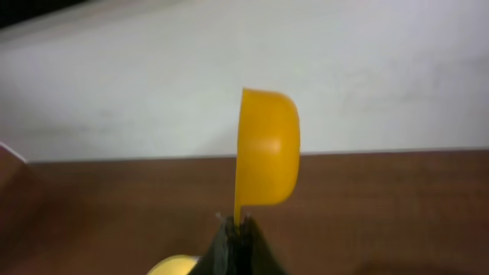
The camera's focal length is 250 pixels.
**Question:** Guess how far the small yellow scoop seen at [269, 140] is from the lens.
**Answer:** about 10.1 centimetres

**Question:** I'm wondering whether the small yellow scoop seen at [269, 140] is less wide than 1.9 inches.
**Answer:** yes

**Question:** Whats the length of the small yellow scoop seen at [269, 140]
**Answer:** about 4.9 centimetres

